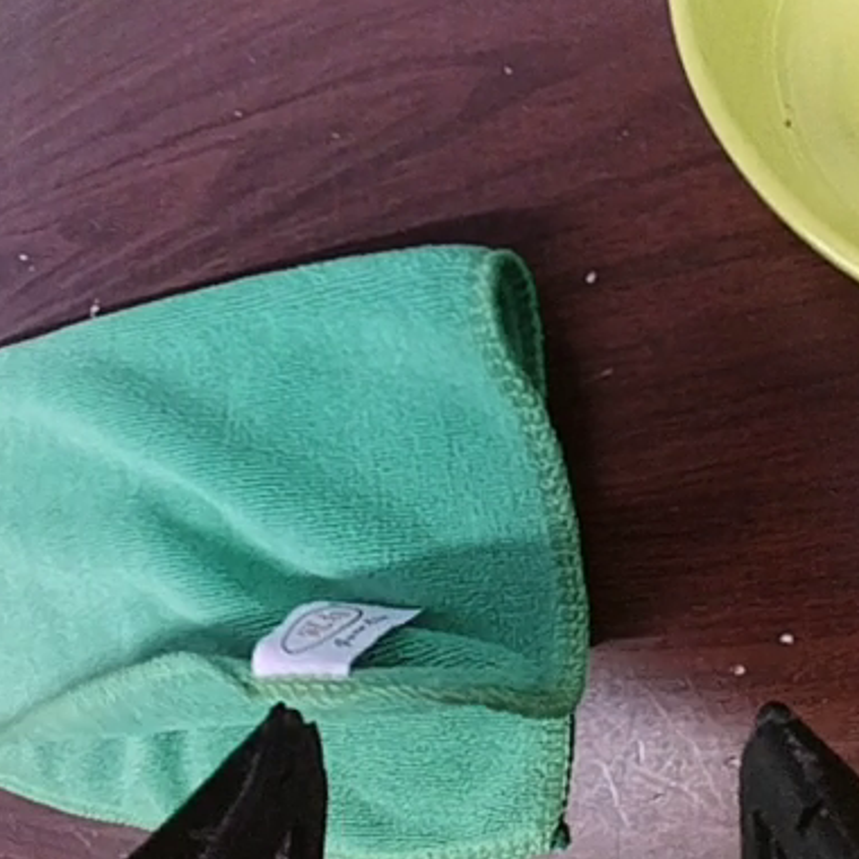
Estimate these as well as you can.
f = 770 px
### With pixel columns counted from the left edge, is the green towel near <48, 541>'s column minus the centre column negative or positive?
negative

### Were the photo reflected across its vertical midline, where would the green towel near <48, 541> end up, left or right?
right

